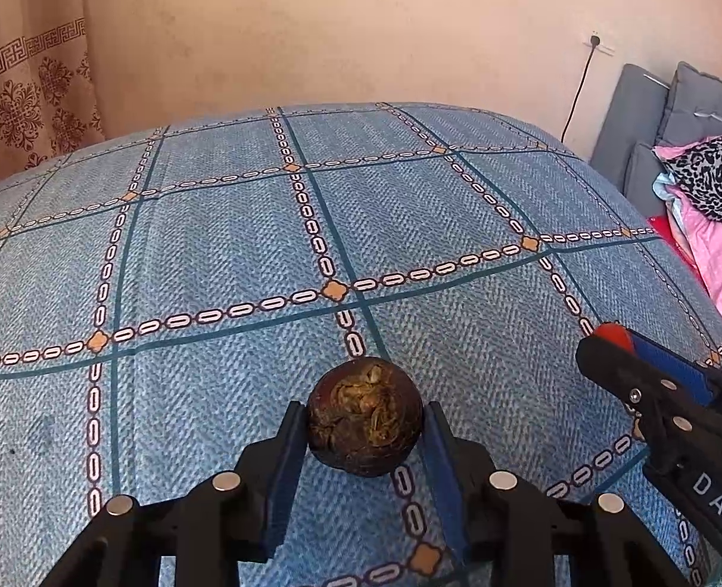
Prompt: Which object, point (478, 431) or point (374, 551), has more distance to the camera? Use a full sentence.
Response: Between point (478, 431) and point (374, 551), the object deeper in the scene is point (478, 431).

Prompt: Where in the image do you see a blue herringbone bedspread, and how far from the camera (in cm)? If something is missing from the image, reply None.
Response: (199, 264), 18.8 centimetres

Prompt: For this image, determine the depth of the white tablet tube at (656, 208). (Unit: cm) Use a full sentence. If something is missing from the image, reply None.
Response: None

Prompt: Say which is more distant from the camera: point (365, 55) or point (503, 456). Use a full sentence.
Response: Of the pair point (365, 55) and point (503, 456), the one farther out is point (365, 55).

